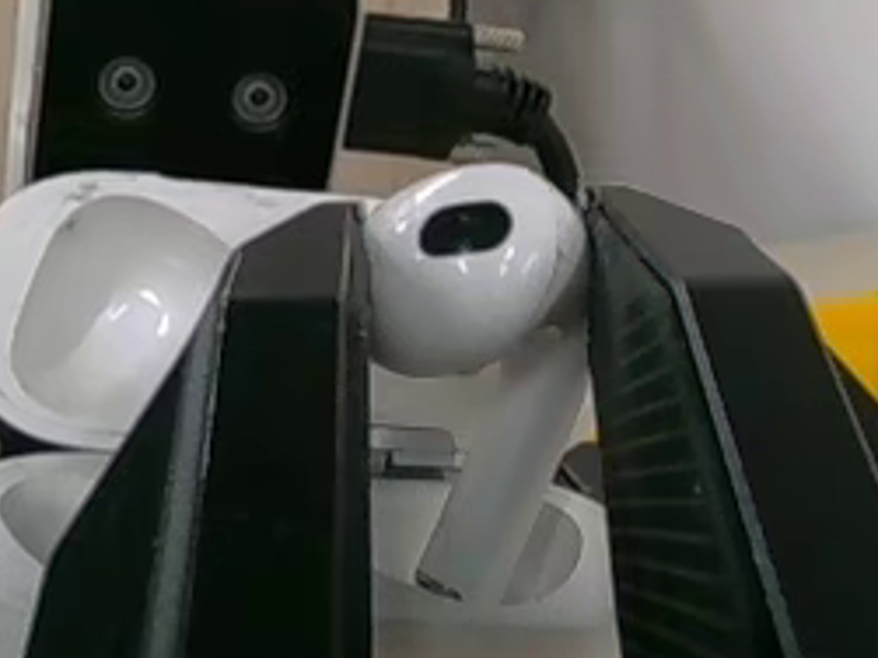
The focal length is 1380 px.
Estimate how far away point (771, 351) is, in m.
0.072
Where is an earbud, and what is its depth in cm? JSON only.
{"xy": [480, 246], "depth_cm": 9.8}
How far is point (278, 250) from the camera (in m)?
0.088
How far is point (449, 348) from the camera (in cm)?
9.5
